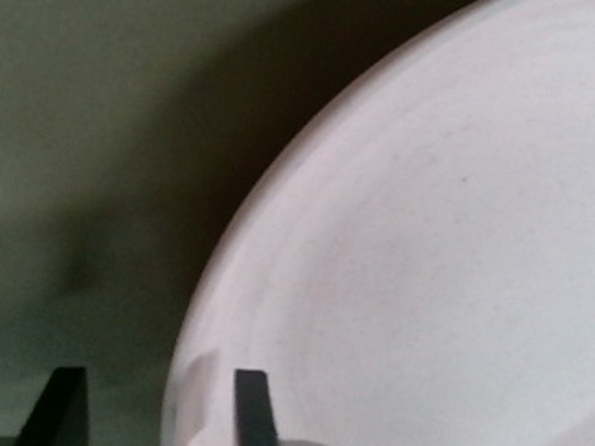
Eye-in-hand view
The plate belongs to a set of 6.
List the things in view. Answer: A round plate, a dark greenish surface, two gripper fingertips
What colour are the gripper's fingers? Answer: Black
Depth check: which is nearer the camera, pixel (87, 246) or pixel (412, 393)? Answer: pixel (87, 246)
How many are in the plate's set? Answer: The plate's set has 6.
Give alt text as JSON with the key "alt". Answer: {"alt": "Close-up of part of a pale round plate on a dark greenish surface, with two gripper fingertips at the bottom edge"}
